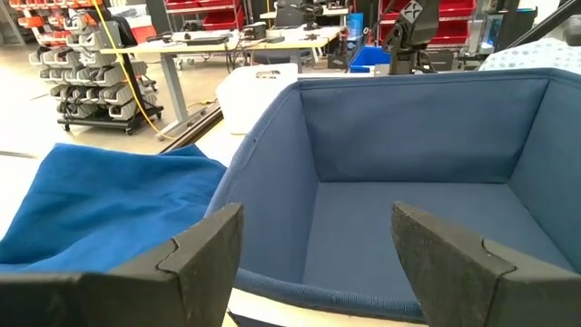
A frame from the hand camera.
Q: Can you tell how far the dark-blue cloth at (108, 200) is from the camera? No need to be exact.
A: Depth: 28 cm.
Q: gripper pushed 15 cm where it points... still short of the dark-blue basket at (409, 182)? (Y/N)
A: Y.
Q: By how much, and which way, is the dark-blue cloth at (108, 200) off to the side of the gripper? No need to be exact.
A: 19 cm left, roughly.
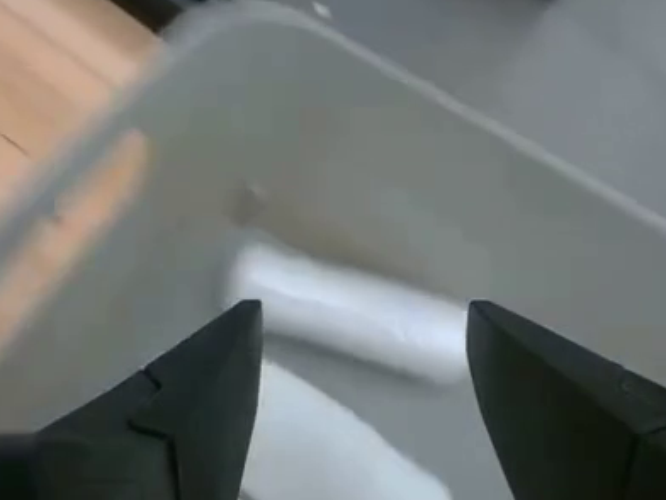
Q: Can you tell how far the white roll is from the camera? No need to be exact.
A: Depth: 18 cm.
